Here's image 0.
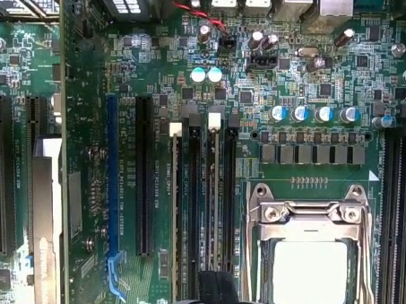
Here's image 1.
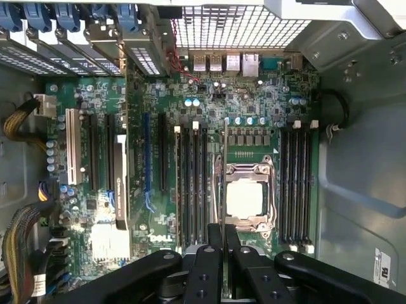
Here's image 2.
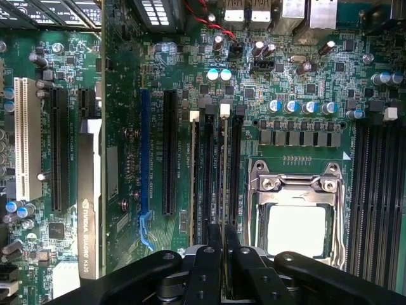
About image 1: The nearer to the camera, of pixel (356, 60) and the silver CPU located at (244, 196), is pixel (356, 60).
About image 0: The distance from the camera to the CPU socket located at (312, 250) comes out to 7.9 in.
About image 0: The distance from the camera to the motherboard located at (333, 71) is 8.2 in.
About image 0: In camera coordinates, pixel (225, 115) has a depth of 8.1 in.
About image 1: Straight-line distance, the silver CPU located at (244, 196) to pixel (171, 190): 3.4 in.
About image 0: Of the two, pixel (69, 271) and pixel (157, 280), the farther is pixel (157, 280).
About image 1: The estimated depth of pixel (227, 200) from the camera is 11.6 in.
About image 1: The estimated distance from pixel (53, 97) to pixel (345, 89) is 12.4 in.
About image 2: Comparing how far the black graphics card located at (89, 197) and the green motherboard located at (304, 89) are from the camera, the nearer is the black graphics card.
